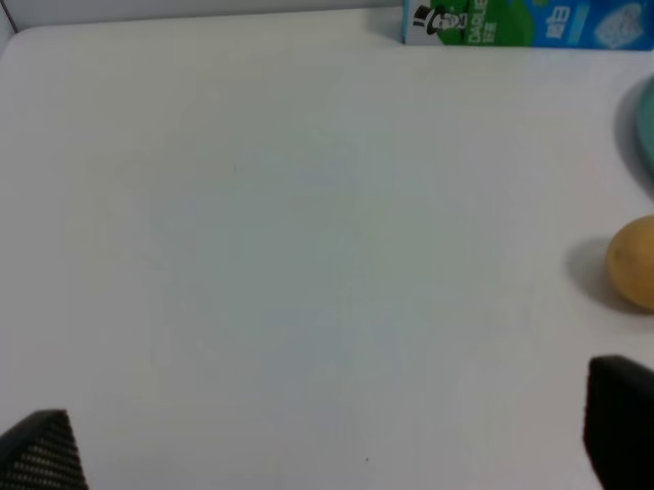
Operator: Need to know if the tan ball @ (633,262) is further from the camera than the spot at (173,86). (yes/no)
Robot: No.
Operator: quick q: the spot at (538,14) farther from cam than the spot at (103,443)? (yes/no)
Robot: Yes.
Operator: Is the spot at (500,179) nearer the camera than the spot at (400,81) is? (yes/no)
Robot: Yes.
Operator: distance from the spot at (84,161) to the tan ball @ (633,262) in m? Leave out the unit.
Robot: 0.432
